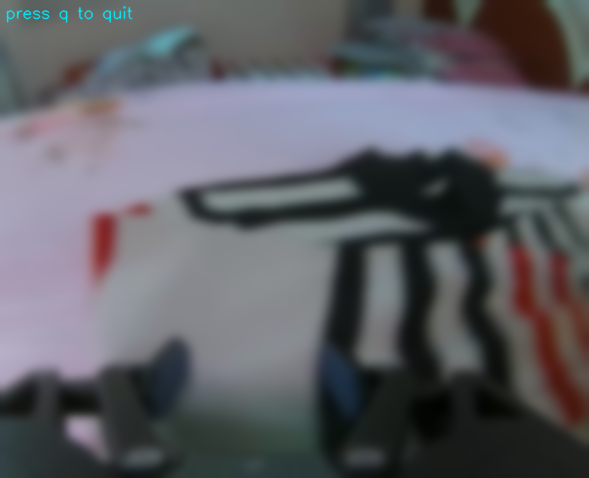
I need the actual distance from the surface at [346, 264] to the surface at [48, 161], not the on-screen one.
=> 277 mm
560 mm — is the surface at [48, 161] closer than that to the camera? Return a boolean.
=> true
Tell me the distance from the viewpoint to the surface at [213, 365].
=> 146 mm
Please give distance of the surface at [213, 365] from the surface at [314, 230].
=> 107 mm
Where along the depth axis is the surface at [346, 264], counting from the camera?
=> 199 mm
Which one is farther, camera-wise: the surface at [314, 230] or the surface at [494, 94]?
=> the surface at [494, 94]
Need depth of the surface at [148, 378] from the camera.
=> 95 mm
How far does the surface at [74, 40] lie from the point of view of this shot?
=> 1317 mm
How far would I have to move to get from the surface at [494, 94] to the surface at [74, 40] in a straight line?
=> 1685 mm
